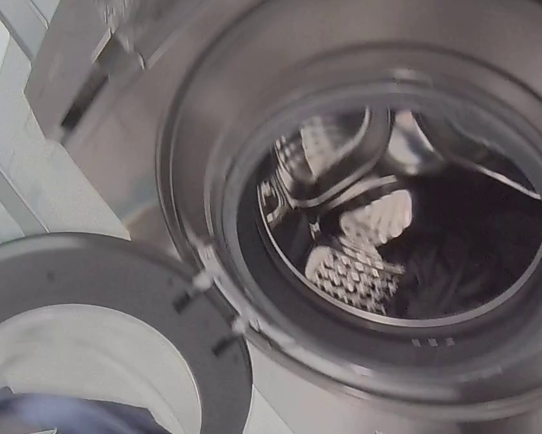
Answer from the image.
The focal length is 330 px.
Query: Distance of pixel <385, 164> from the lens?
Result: I'd say 52.8 centimetres.
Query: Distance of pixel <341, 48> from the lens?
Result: I'd say 20.9 centimetres.
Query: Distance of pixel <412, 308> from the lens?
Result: I'd say 44.8 centimetres.
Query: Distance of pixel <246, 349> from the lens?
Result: I'd say 40.1 centimetres.
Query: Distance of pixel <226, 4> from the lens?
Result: I'd say 20.9 centimetres.
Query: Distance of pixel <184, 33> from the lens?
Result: I'd say 23.1 centimetres.
